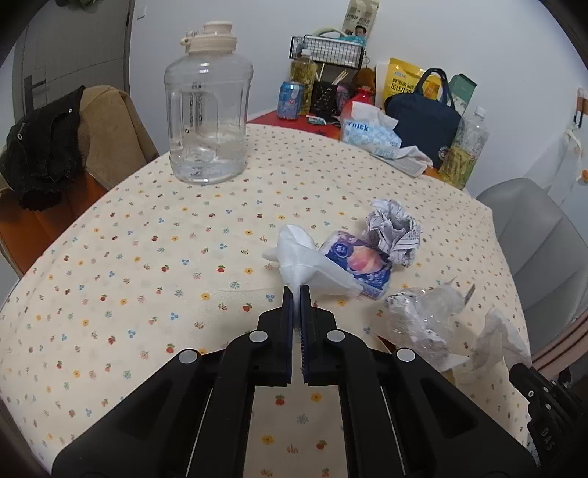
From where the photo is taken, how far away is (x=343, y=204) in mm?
306

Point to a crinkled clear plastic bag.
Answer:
(423,316)

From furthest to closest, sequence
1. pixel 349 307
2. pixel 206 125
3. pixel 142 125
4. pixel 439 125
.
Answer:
1. pixel 439 125
2. pixel 142 125
3. pixel 206 125
4. pixel 349 307

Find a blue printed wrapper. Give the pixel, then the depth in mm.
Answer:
(358, 263), 206 mm

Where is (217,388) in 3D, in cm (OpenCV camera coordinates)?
(-2.2, 4.4, 5.1)

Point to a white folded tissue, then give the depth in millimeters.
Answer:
(305, 259), 121 millimeters

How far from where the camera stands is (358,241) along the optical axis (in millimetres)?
228

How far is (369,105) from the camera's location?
0.439 metres

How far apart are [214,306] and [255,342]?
0.372ft

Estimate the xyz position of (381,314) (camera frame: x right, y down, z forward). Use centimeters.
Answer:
(8.1, 7.3, 18.9)

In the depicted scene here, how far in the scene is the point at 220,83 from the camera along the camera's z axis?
214mm

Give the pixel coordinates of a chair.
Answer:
(33, 229)

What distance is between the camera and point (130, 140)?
35.7 centimetres

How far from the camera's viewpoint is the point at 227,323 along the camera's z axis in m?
0.164

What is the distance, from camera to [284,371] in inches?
2.57

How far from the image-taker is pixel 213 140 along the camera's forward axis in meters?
0.265

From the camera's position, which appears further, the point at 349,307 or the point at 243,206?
the point at 243,206

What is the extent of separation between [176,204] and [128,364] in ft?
0.642

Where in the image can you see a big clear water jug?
(208,110)

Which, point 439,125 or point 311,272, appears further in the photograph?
point 439,125

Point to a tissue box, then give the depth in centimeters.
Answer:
(368, 134), 45.4 centimeters

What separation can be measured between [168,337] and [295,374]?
10.1cm

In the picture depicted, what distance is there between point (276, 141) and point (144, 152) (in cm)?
31.0
